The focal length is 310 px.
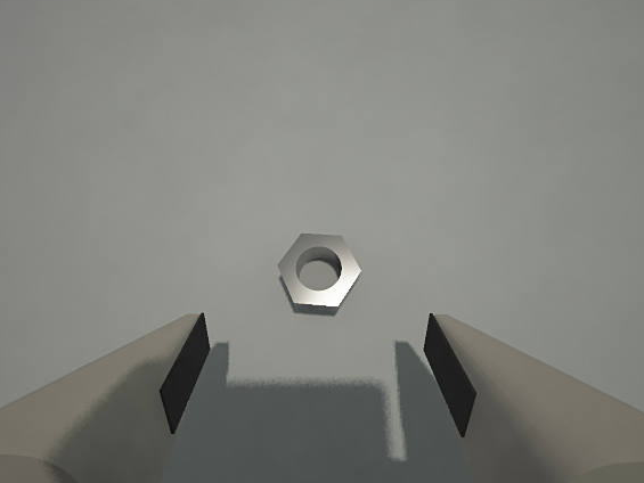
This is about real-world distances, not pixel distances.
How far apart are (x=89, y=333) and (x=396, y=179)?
0.173 meters

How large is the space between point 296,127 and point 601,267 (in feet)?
0.558

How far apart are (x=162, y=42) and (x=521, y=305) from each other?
277 mm

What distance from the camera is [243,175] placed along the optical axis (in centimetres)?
17.6

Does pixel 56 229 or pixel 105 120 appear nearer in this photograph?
pixel 56 229

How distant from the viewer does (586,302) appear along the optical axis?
0.482ft

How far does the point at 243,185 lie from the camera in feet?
0.570

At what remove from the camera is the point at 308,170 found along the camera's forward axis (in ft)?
0.578

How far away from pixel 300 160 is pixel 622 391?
17.8 cm

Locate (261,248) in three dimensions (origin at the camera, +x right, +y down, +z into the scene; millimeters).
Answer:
(-31, 3, 160)

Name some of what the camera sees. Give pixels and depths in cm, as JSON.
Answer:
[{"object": "nut", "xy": [310, 252], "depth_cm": 14.6}]

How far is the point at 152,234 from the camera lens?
164 millimetres

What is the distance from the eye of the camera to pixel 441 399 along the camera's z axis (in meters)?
0.134

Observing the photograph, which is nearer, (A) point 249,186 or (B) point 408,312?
(B) point 408,312

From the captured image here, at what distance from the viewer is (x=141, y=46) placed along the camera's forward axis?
0.713 feet

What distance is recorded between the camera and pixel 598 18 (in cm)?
21.2

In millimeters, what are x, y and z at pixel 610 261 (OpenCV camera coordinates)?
(135, 9, 154)

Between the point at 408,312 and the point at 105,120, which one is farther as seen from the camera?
the point at 105,120
